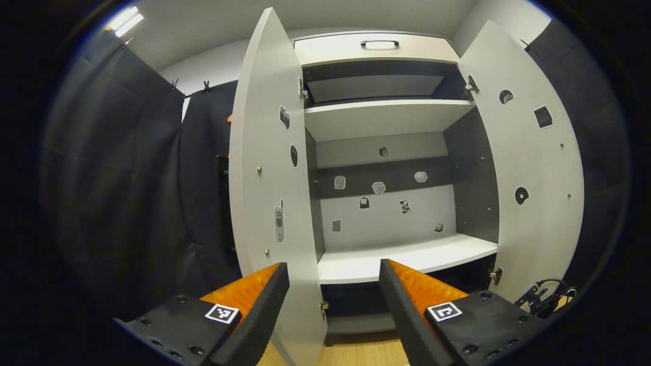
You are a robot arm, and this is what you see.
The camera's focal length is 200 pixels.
**Work out whether point (241, 125) or point (278, 93) is the more distant one. Return JSON.**
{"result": "point (278, 93)"}

**Work out whether point (246, 295) or the open cabinet at (392, 134) is the more distant one. Return JSON.**
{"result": "open cabinet at (392, 134)"}

**Work out whether point (428, 101) or point (394, 239) is the more distant one. Return JSON.**
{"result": "point (394, 239)"}

**What's the z-distance of point (402, 68) from the camera? Report lengths in millimetres. Return JSON.**
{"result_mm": 479}

**distance from camera to point (429, 123)? Report lengths in millimetres. Return JSON.**
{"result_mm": 517}

**Let me check the distance from the open cabinet at (392, 134) to point (394, 239). Report lengths in millimetres. Return JSON.**
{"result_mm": 402}

